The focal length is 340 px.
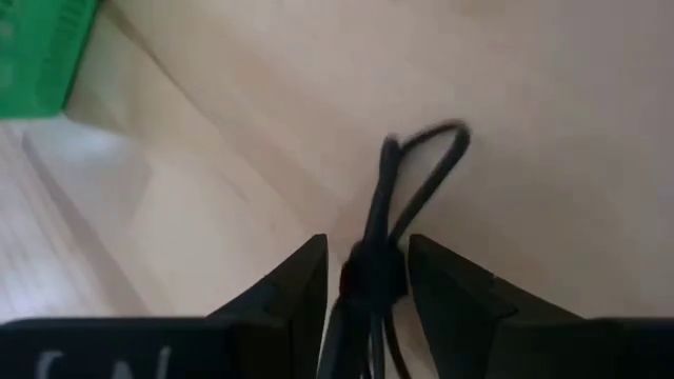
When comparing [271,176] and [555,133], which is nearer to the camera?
[555,133]

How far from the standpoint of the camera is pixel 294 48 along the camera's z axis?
0.142m

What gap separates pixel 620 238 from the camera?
0.090m

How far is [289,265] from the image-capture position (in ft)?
0.267

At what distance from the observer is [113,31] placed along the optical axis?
209mm

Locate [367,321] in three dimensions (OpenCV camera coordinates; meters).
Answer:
(0.010, 0.045, 0.120)

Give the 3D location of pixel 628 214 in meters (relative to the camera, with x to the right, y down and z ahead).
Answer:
(0.076, 0.006, 0.089)

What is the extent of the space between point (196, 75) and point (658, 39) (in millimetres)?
177

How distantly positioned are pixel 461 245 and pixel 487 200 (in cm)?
1.6

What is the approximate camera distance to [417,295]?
9.8 centimetres

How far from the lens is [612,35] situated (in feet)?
0.297

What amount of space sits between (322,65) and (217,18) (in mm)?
69

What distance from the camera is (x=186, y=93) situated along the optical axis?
6.88 inches

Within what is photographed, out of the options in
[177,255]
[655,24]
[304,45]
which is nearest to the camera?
[655,24]

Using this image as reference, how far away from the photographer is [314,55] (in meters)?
0.137

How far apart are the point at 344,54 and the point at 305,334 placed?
4.02 inches

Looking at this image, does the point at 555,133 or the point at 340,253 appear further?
the point at 340,253

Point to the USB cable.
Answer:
(381, 227)
